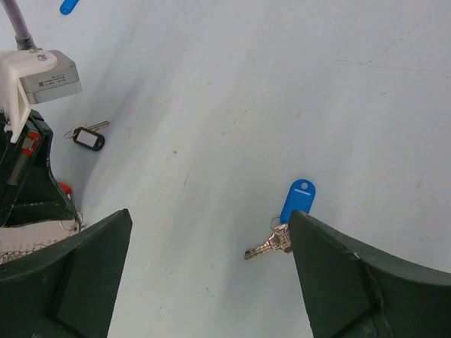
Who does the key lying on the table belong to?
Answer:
The photo doesn't show who owns the key, so I can't tell.
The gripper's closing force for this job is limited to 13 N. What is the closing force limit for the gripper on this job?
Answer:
The closing force is limited to 13 N.
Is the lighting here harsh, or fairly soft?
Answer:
The lighting is fairly soft and even, with only faint shadows on the surface.
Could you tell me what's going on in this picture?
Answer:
Two dark gripper fingers reach over a pale, scuffed surface where a key with a blue tag and a black tag with a white label are lying, with some other equipment at the left.
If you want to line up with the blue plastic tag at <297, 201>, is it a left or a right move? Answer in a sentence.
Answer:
For the blue plastic tag at <297, 201>, it's right.
